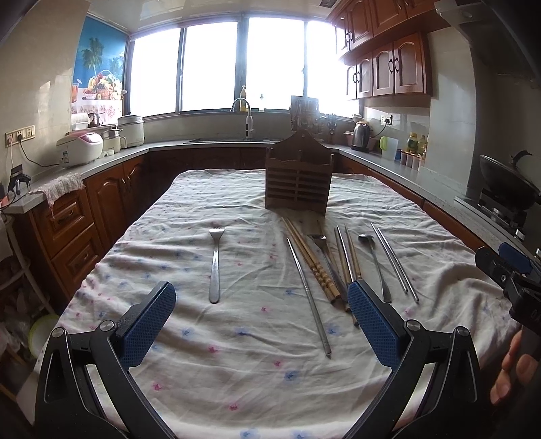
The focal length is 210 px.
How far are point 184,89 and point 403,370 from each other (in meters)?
2.453

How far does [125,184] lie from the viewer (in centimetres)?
111.9

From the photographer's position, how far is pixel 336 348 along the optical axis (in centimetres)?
17.3

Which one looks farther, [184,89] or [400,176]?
[184,89]

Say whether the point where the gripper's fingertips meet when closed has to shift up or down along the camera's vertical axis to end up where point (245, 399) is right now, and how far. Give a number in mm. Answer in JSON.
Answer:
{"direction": "down", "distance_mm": 113}

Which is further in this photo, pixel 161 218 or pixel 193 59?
pixel 193 59

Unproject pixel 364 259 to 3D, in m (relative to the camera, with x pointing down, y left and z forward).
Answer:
(0.062, -0.172, 0.311)

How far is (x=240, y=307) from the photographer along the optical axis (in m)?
0.224

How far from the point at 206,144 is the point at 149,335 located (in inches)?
57.13

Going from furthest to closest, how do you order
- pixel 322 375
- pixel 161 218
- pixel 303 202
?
pixel 303 202 > pixel 161 218 > pixel 322 375

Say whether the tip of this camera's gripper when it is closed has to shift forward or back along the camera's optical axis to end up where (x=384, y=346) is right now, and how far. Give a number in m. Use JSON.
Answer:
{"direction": "back", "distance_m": 0.070}

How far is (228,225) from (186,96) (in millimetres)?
2107

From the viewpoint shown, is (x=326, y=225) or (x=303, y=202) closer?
(x=326, y=225)

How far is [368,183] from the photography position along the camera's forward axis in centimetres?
71.7

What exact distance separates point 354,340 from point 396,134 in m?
1.799

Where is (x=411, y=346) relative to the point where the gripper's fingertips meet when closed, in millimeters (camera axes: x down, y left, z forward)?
(8, -52, -83)

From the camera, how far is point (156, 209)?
18.09 inches

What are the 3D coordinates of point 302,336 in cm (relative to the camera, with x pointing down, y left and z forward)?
(11.9, -4.4, 19.0)

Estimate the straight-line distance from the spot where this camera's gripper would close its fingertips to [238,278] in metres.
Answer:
0.149

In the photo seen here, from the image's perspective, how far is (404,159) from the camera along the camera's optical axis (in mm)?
1057

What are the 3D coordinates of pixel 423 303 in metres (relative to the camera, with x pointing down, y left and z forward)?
(0.115, -0.230, 0.210)

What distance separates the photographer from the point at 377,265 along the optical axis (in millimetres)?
293

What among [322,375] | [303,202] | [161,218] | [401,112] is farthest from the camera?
[401,112]

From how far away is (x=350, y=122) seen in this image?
180.0cm

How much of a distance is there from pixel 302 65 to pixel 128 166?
75.65 inches

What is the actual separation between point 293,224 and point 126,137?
68.96 inches

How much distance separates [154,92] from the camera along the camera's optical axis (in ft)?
5.814
